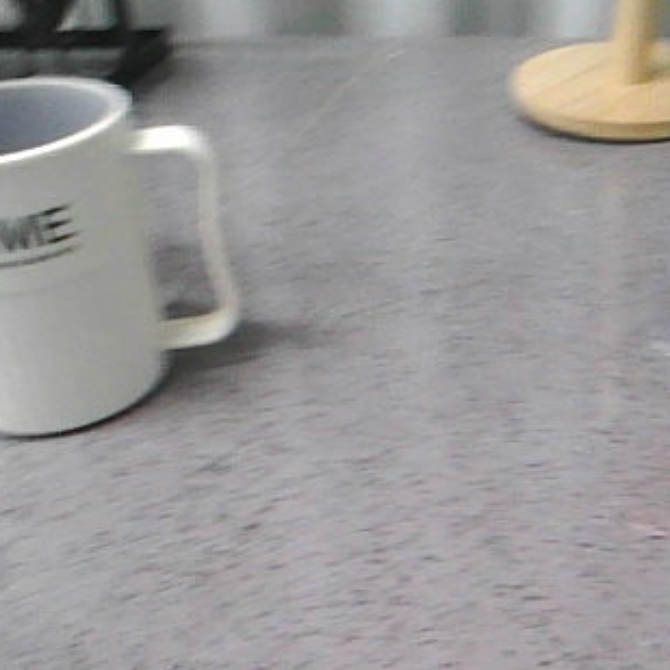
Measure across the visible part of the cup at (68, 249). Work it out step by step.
Actual span ≈ 11.3 cm
Edges: (1, 83), (132, 405)
Span in pixels = √((132 − 1)² + (405 − 83)²) = 348 px
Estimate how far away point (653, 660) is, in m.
0.26
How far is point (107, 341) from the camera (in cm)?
34.3
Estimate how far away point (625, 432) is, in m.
0.34
